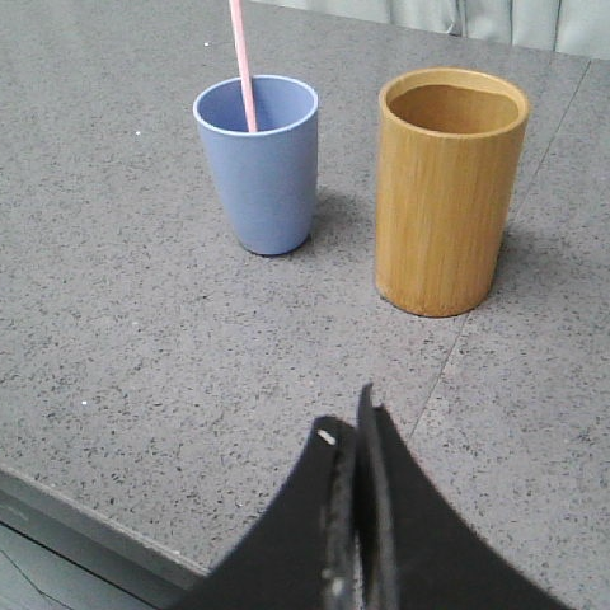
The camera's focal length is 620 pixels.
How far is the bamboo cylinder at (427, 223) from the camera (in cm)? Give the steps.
Actual size ~ 14.9 cm
Opposite edges: (408, 311), (462, 69)
Apparent size = sqrt((462 - 408)**2 + (311 - 69)**2) = 248 px
Depth = focal length * actual size / apparent size = 620 * 14.9 / 248 = 37.2 cm
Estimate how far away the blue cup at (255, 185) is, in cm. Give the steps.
Actual size ~ 11.7 cm
Opposite edges: (255, 78), (255, 252)
Apparent size = 252 - 78 = 174 px
Depth = focal length * actual size / apparent size = 620 * 11.7 / 174 = 41.7 cm
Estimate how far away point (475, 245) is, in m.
0.365
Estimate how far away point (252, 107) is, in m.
0.419
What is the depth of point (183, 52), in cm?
71.0
